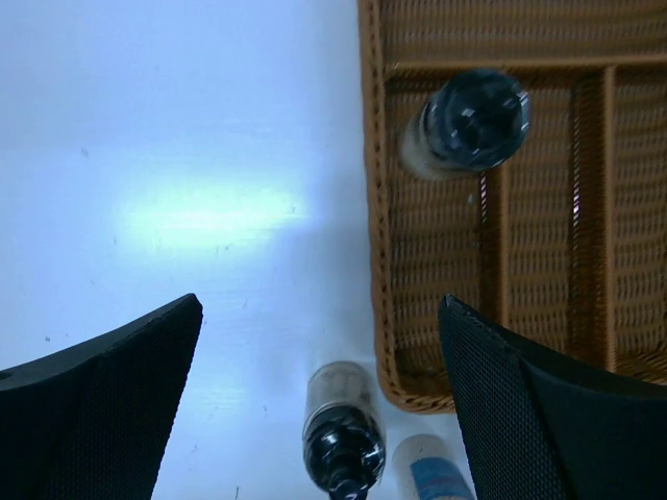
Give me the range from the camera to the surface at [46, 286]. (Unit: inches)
14.5 inches.
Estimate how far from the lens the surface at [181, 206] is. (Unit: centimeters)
36.5 centimeters.
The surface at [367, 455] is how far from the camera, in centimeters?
27.2 centimeters.
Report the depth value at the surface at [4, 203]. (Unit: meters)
0.360 meters.
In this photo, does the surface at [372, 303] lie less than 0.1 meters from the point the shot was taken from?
No.
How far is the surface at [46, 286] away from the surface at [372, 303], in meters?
0.295 meters.
